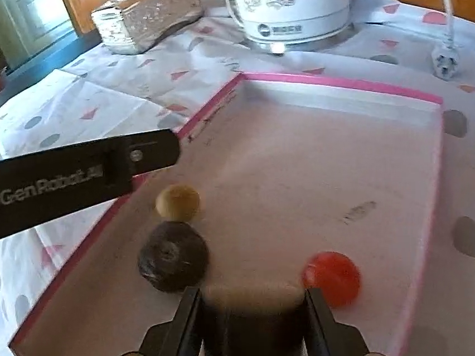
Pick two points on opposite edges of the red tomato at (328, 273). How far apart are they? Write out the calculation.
Real size ≈ 3.0 cm
Edge pixels: (309, 259), (357, 295)
Apparent size = √((357 - 309)² + (295 - 259)²) = 60 px
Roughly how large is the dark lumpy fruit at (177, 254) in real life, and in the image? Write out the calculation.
Real size ≈ 3.9 cm
Edge pixels: (151, 284), (197, 233)
Apparent size = √((197 - 151)² + (284 - 233)²) = 69 px
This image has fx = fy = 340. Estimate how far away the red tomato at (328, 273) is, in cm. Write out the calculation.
Distance from the camera = focal length · real size / apparent size = 340 · 3.0 / 60 = 17.0 cm
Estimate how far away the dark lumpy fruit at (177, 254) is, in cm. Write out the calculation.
Distance from the camera = focal length · real size / apparent size = 340 · 3.9 / 69 = 19.2 cm
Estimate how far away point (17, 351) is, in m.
0.157
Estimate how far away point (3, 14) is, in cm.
261.7
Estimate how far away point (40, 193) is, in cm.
7.5
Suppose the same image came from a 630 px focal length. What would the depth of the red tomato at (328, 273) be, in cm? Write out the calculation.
Distance from the camera = focal length · real size / apparent size = 630 · 3.0 / 60 = 31.5 cm
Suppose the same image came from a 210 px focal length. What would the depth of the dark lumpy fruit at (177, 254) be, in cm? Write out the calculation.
Distance from the camera = focal length · real size / apparent size = 210 · 3.9 / 69 = 11.9 cm
